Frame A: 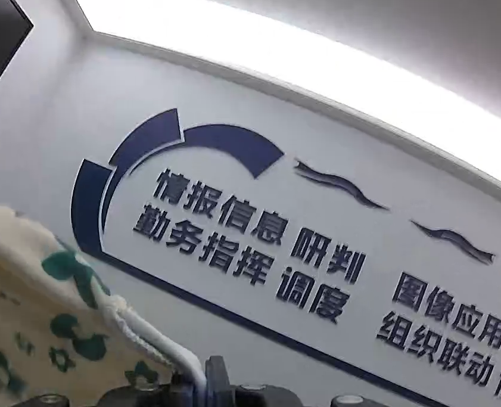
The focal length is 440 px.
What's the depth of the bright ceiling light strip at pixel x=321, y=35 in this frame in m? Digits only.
2.63
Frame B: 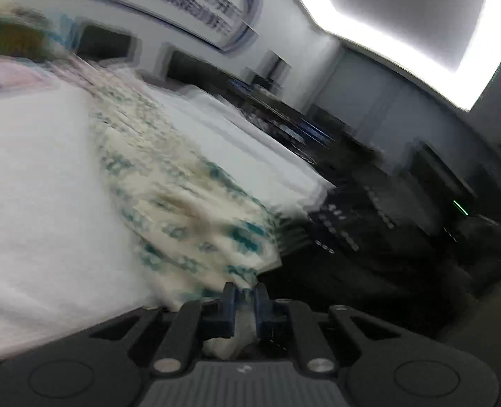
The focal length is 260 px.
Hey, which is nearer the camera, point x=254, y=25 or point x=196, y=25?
point x=196, y=25
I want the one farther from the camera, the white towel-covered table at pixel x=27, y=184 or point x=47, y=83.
point x=47, y=83
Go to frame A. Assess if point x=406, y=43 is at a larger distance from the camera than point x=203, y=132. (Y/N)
N
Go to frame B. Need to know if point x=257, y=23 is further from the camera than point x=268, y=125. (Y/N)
Y
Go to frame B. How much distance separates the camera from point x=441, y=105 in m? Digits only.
3.20
